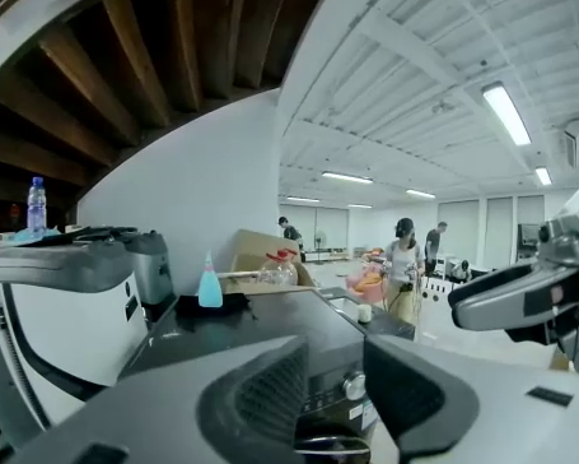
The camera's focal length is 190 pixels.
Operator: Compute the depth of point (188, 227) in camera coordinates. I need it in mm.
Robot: about 1554 millimetres
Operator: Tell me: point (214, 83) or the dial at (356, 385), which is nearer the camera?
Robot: the dial at (356, 385)
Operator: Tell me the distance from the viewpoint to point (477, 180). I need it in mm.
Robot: about 2993 millimetres
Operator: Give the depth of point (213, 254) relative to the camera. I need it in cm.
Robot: about 163.0 centimetres
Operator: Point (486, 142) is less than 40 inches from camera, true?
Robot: no
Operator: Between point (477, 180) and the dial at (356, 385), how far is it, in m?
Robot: about 5.110 metres
